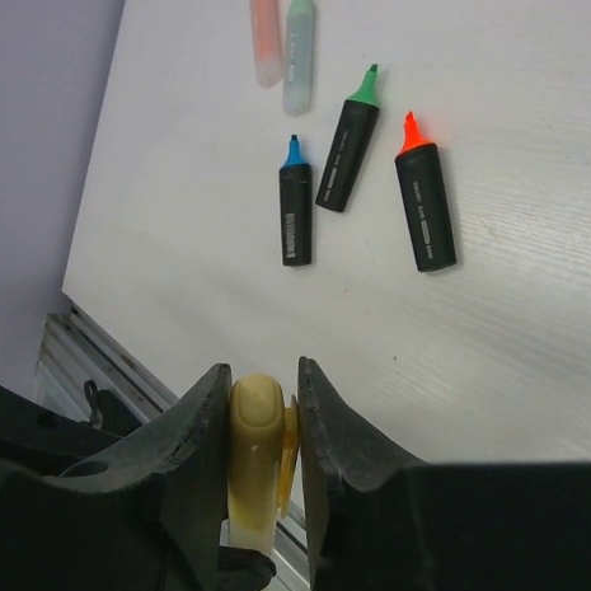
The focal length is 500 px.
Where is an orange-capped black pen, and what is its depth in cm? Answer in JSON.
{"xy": [421, 178], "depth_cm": 29.2}
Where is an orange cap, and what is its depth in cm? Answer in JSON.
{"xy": [414, 140], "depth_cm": 30.0}
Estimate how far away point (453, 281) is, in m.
0.29
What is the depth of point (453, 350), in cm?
28.8
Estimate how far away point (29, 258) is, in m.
0.65
